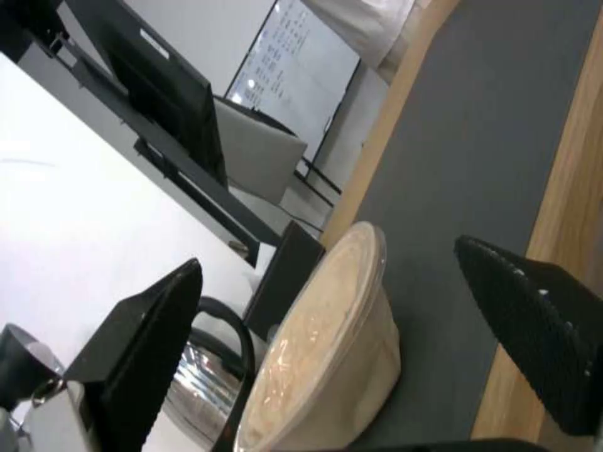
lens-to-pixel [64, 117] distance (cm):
72.2
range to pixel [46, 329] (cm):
70.9
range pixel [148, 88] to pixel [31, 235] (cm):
43.7
